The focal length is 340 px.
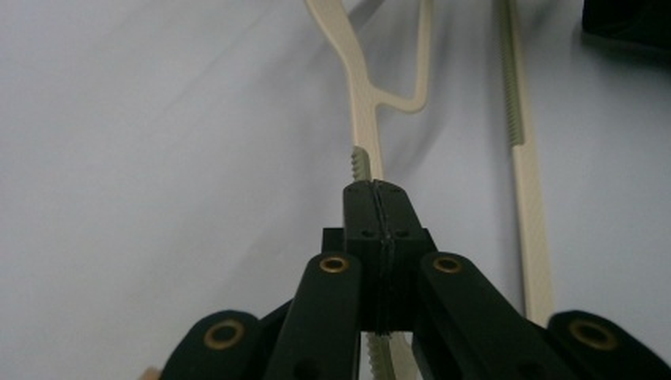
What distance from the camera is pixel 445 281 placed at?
0.221 ft

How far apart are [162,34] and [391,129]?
17.2 cm

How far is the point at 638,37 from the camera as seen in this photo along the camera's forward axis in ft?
0.554

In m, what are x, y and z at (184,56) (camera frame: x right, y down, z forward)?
(-0.095, -0.085, 0.217)

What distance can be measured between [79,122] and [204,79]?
0.078 metres

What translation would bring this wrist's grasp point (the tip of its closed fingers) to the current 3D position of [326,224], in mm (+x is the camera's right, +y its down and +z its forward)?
(-14, 9, 44)

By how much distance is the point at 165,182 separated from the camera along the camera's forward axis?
176 mm

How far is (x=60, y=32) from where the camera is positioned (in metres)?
0.242

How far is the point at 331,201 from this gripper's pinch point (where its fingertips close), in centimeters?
5.0

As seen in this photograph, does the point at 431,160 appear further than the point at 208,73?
No

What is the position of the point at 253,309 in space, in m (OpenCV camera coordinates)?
(-0.034, 0.051, 0.143)

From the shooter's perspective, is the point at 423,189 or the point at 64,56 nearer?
the point at 423,189

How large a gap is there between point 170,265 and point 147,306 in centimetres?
1.9

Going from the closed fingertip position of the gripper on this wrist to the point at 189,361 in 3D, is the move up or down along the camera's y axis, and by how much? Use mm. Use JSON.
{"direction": "down", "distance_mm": 20}

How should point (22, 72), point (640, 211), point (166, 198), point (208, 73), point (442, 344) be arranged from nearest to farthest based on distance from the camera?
point (442, 344) < point (640, 211) < point (166, 198) < point (208, 73) < point (22, 72)

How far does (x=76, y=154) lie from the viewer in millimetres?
192

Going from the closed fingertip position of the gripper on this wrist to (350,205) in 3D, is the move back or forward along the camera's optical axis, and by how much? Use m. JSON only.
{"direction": "back", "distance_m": 0.018}

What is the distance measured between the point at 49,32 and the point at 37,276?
18.5cm

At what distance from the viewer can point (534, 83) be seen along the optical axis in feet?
0.577

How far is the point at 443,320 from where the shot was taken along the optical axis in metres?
0.061

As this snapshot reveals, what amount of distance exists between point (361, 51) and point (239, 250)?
0.122m

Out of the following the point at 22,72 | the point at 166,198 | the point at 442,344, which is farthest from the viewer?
the point at 22,72

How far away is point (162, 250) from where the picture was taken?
0.160m

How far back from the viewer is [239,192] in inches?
6.65

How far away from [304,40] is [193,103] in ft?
0.252

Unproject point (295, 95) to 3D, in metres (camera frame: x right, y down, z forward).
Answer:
(-0.022, -0.052, 0.192)

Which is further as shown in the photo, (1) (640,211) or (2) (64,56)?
(2) (64,56)
